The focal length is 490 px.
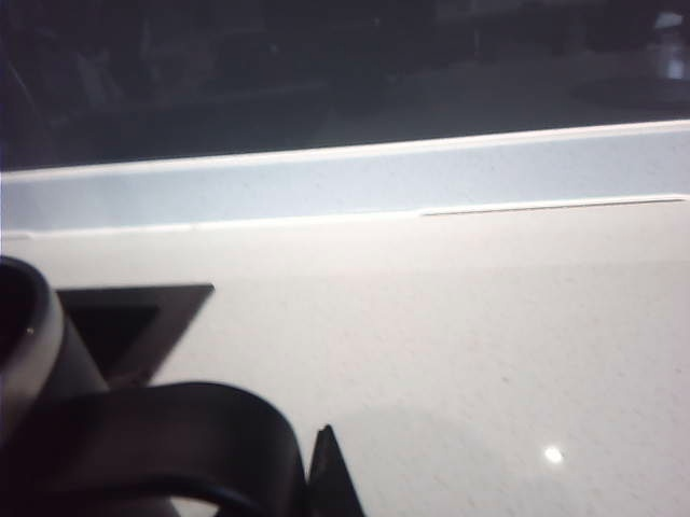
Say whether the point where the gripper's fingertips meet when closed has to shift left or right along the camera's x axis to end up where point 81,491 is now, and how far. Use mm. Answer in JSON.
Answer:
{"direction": "left", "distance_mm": 23}

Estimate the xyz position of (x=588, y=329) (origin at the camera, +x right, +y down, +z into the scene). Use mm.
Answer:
(120, 36, 249)

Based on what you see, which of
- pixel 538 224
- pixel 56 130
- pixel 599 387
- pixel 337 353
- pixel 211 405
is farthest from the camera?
pixel 56 130

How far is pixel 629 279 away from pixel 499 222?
10.7 cm

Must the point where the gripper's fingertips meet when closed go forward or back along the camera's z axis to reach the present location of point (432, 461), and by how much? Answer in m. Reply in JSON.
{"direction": "forward", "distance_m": 0.092}

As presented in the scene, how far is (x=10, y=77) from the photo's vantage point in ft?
1.324

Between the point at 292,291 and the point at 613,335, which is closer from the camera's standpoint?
the point at 613,335

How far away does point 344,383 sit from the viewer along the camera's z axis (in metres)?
0.232

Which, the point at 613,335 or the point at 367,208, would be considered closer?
the point at 613,335

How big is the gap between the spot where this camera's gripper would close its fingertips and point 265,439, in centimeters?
3.1

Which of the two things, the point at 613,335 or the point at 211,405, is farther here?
the point at 613,335

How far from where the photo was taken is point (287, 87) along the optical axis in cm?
38.8

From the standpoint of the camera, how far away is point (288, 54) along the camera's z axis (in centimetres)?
37.8

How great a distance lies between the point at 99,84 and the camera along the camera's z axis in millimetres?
400

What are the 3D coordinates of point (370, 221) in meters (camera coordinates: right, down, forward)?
(0.016, -0.029, 0.399)

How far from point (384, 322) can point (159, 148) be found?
0.268 meters

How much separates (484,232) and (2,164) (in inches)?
16.59

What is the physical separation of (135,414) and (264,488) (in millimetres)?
21

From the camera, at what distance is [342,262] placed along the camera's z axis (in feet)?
1.120

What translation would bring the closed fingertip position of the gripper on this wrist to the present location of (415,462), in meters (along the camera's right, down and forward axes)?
(0.034, 0.042, 0.093)

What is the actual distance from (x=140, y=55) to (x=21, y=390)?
15.28 inches

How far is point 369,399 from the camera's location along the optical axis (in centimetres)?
22.1

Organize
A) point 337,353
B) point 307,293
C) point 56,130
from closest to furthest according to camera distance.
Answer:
point 337,353, point 307,293, point 56,130

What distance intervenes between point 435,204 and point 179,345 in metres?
0.221

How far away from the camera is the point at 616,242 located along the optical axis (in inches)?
12.81

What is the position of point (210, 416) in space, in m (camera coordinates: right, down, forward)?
(-0.019, 0.022, 0.067)

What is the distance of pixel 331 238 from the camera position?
37.8 centimetres
